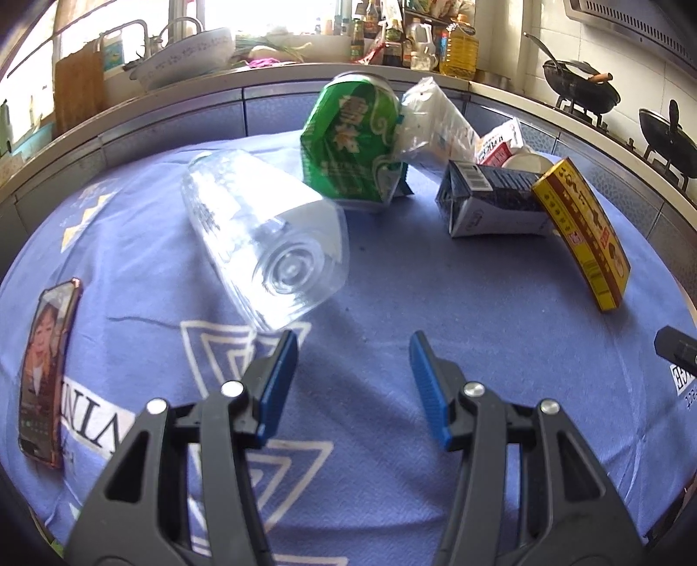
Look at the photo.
How do the surface at 512,427 and the surface at 364,462 compare, which is closer to the camera? The surface at 512,427.
distance from camera to the surface at 541,158? Around 18.7 cm.
distance camera the surface at 411,445 Around 10.0 cm.
Depth check: which is nearer the camera, the surface at 419,499 or the surface at 278,130? The surface at 419,499.
